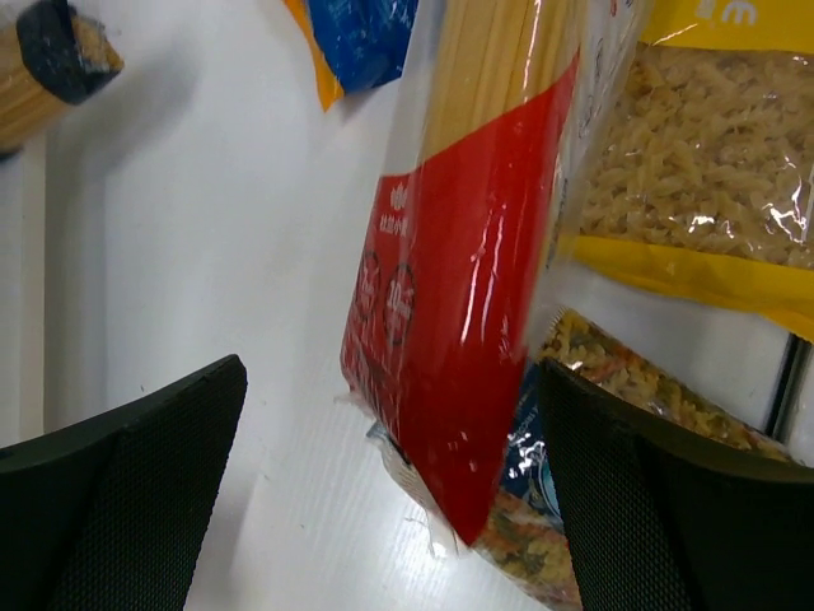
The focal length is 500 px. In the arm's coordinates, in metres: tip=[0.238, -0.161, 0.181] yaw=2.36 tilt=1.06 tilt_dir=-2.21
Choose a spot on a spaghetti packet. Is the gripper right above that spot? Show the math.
Spaghetti packet: pixel (506, 88)
Spot straight below the gripper: (465, 378)
Error right in the image ≈ 0.039 m
Error up in the image ≈ 0.057 m
Image right, in the arm's axes = (cos(yaw), sin(yaw)) = (cos(2.36), sin(2.36)) = (-0.710, 0.704)
Image up, in the arm's axes = (-sin(yaw), cos(yaw)) = (-0.704, -0.710)
Move = error right · image right + error up · image up = 0.039 · (-0.710, 0.704) + 0.057 · (-0.704, -0.710) = (-0.068, -0.013) m
New position = tip + move = (0.238, -0.161) + (-0.068, -0.013) = (0.170, -0.174) m
Length of the move = √((-0.068)² + (-0.013)²) = 0.069 m
Lined up (within 0.02 m)? 0.069 ≥ 0.02, so no
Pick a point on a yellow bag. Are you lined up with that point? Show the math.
Yellow bag: pixel (696, 213)
Spot straight below the gripper: (465, 378)
Error right in the image ≈ 0.122 m
Error up in the image ≈ 0.077 m
Image right, in the arm's axes = (cos(yaw), sin(yaw)) = (cos(2.36), sin(2.36)) = (-0.710, 0.704)
Image up, in the arm's axes = (-sin(yaw), cos(yaw)) = (-0.704, -0.710)
Move = error right · image right + error up · image up = 0.122 · (-0.710, 0.704) + 0.077 · (-0.704, -0.710) = (-0.141, 0.031) m
New position = tip + move = (0.238, -0.161) + (-0.141, 0.031) = (0.097, -0.130) m
Length of the move = √((-0.141)² + 0.031²) = 0.144 m
Lined up (within 0.02 m)? 0.144 ≥ 0.02, so no
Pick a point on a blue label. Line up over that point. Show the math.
Blue label: pixel (363, 35)
Spot straight below the gripper: (465, 378)
Error right in the image ≈ -0.056 m
Error up in the image ≈ 0.217 m
Image right, in the arm's axes = (cos(yaw), sin(yaw)) = (cos(2.36), sin(2.36)) = (-0.710, 0.704)
Image up, in the arm's axes = (-sin(yaw), cos(yaw)) = (-0.704, -0.710)
Move = error right · image right + error up · image up = -0.056 · (-0.710, 0.704) + 0.217 · (-0.704, -0.710) = (-0.113, -0.193) m
New position = tip + move = (0.238, -0.161) + (-0.113, -0.193) = (0.125, -0.354) m
Length of the move = √((-0.113)² + (-0.193)²) = 0.224 m
Lined up to begin with (within 0.02 m)? 0.224 ≥ 0.02, so no
